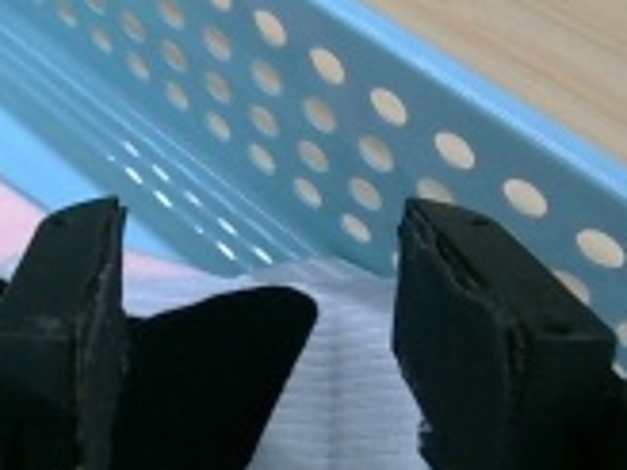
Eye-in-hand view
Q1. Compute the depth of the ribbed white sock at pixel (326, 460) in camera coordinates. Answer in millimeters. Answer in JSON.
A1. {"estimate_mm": 171}

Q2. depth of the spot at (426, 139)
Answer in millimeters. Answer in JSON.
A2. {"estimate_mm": 161}

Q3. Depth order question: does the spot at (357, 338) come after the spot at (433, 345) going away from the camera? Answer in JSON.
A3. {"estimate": true}

